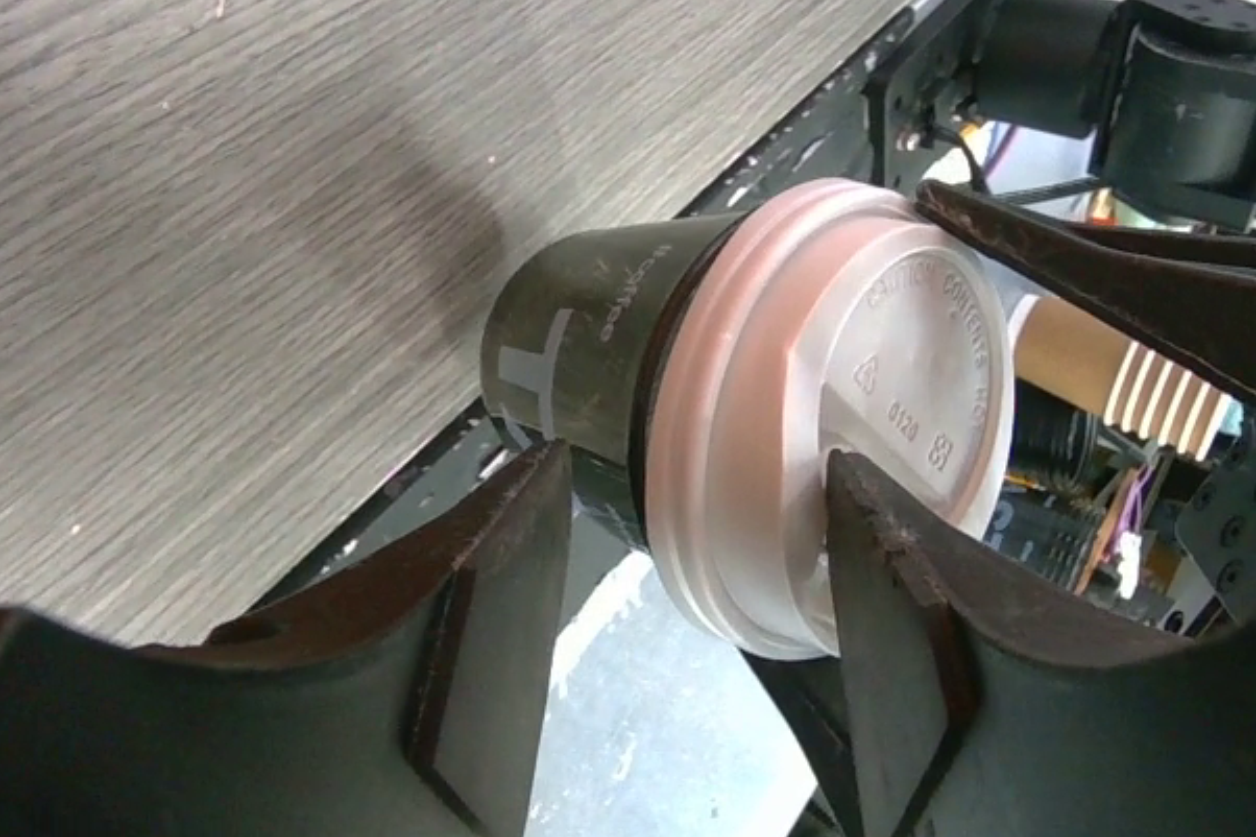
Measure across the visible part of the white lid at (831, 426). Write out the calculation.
Actual span ≈ 8.2 cm
Edge pixels: (783, 657), (881, 190)
Span in pixels = √((881 − 783)² + (657 − 190)²) = 477 px
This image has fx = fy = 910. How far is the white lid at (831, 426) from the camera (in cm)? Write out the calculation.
Depth = focal length × actual span ÷ span in pixels = 910 × 8.2 ÷ 477 = 15.6 cm
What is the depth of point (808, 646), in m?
0.150
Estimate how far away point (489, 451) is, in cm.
25.7
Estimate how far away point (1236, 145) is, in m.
0.346
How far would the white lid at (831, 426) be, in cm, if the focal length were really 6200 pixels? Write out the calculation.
Depth = focal length × actual span ÷ span in pixels = 6200 × 8.2 ÷ 477 = 106.6 cm
